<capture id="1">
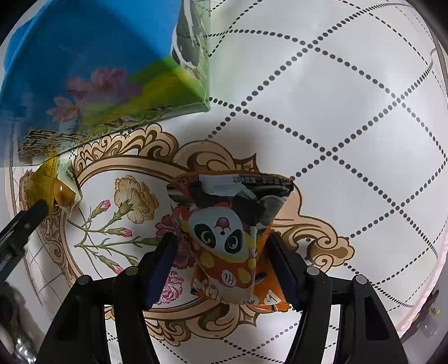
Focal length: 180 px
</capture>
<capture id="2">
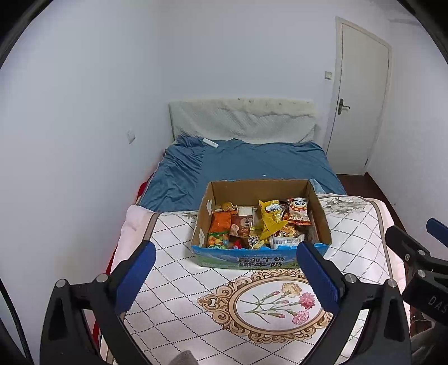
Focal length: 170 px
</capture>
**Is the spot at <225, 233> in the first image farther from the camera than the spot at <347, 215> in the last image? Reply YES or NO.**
NO

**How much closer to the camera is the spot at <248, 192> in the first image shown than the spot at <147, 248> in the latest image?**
22mm

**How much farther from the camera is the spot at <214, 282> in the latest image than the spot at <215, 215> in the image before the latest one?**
315mm

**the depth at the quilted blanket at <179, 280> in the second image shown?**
387mm

